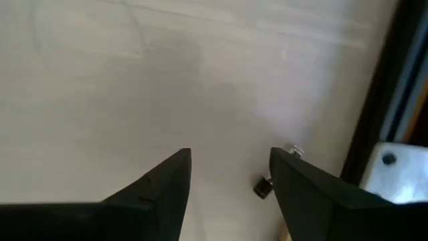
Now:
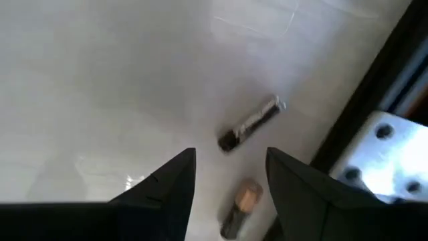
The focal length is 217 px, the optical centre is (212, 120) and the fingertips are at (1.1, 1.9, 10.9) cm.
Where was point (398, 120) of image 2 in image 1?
[398, 146]
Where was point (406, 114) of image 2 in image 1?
[404, 139]
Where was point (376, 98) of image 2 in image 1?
[374, 131]
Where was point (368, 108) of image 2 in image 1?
[371, 141]
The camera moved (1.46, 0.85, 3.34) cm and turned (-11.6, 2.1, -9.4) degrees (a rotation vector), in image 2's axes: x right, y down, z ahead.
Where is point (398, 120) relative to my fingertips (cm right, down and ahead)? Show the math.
Same point in image 1: (398, 146)
Lens distortion: small
Without the rotation = (398, 146) rotated by (11.6, -2.1, 9.4) degrees = (379, 130)
Disparity in x = 379 - 398 = -19 px
Pixels from centre = 379 - 212 = 167 px
Depth = (focal length * move right - pixels from centre * move ahead) / disparity = (217 * 1.46 - 167 * 3.34) / (-19) = (316.82 - 557.78) / (-19) = -240.96 / (-19) = 12.7 cm
Right of the camera = (x - centre x) * depth / focal length = (398 - 212) * 12.7 / 217 = 10.9 cm
Down from the camera = (y - centre y) * depth / focal length = (120 - 120) * 12.7 / 217 = 0.0 cm
From the fingertips = (right, down, depth) - fingertips = (10.9, 0.0, 12.7) - (1.1, 1.9, 10.9) = (9.8, -1.9, 1.8) cm
Would closing now pinch that exact spot? no
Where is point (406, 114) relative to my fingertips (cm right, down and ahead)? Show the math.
Same point in image 1: (404, 139)
Lens distortion: small
Without the rotation = (404, 139) rotated by (11.6, -2.1, 9.4) degrees = (386, 125)
Disparity in x = 386 - 406 = -20 px
Pixels from centre = 386 - 212 = 174 px
Depth = (focal length * move right - pixels from centre * move ahead) / disparity = (217 * 1.46 - 174 * 3.34) / (-20) = (316.82 - 581.16) / (-20) = -264.34 / (-20) = 13.2 cm
Right of the camera: about 12.0 cm
Down from the camera: about -0.4 cm
From the fingertips = (right, down, depth) - fingertips = (12.0, -0.4, 13.2) - (1.1, 1.9, 10.9) = (10.9, -2.3, 2.3) cm
Would closing now pinch that exact spot? no
